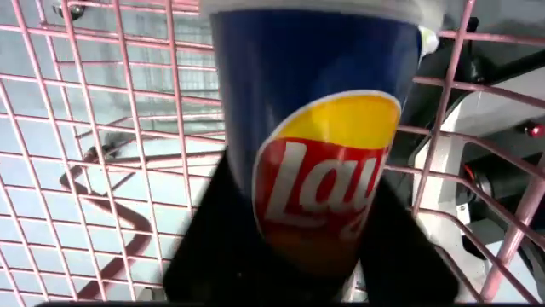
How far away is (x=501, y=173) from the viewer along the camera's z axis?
19.99 inches

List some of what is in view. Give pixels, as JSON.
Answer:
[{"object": "chip can", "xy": [315, 153]}]

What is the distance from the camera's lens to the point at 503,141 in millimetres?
499

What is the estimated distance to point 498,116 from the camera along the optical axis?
18.63 inches

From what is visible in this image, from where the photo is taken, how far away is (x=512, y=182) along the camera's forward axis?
50.8cm

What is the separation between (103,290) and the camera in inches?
12.46

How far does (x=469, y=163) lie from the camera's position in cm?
52.5

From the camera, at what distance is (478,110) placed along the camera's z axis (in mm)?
468
